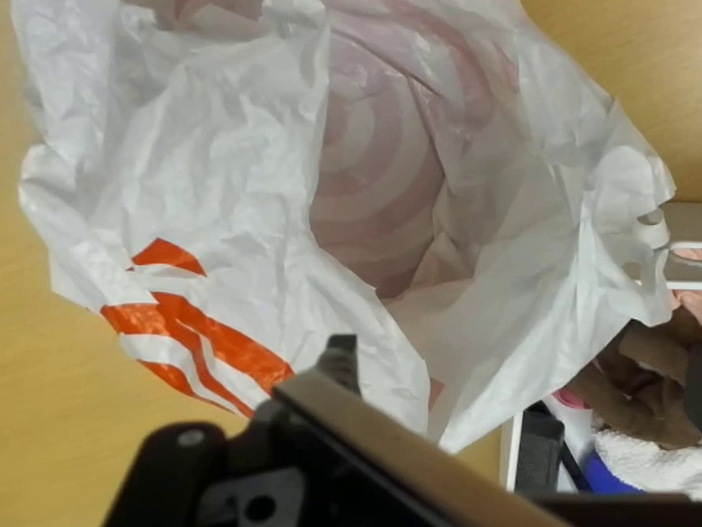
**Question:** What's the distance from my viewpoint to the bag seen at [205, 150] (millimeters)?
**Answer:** Roughly 293 millimeters.

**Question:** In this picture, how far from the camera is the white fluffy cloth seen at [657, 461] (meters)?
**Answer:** Close to 0.480 meters.

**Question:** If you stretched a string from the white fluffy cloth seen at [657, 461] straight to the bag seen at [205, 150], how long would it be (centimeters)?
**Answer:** It comes to 42.6 centimeters.

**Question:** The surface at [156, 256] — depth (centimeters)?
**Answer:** The depth is 31.7 centimeters.

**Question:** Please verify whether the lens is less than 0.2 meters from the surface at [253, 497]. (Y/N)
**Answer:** Y

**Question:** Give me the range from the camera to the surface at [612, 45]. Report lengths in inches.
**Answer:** Approximately 16.9 inches.

